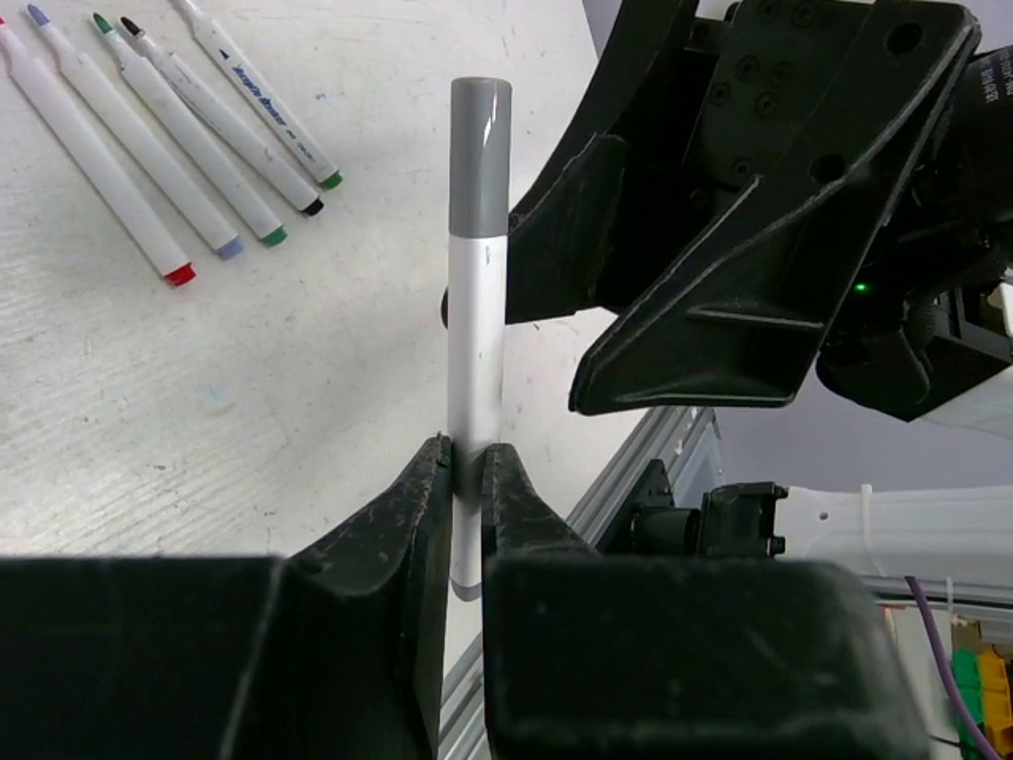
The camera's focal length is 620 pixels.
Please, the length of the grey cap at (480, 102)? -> 30 mm.
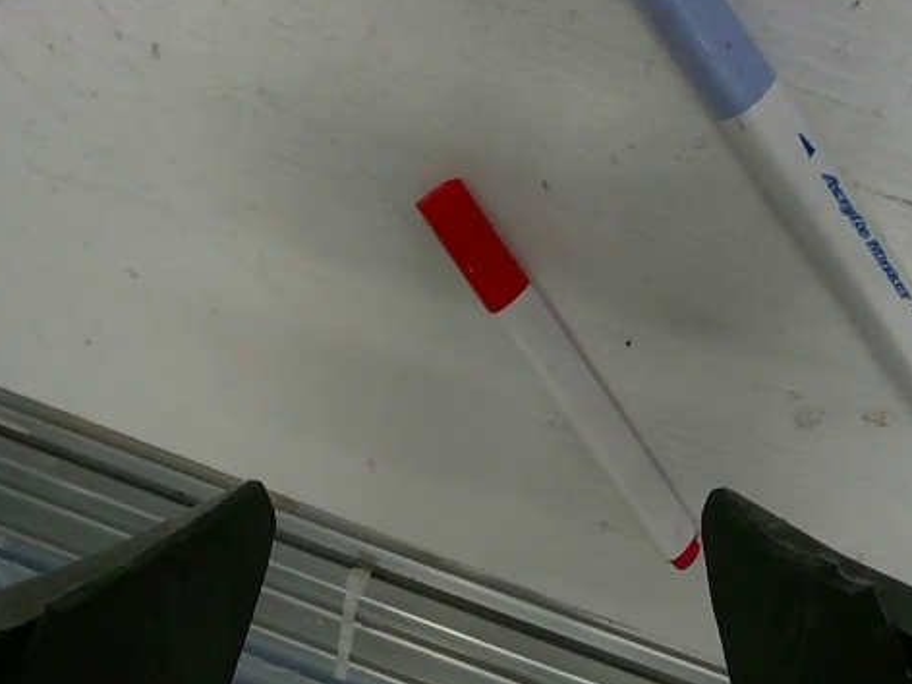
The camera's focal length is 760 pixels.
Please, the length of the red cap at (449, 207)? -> 31 mm.
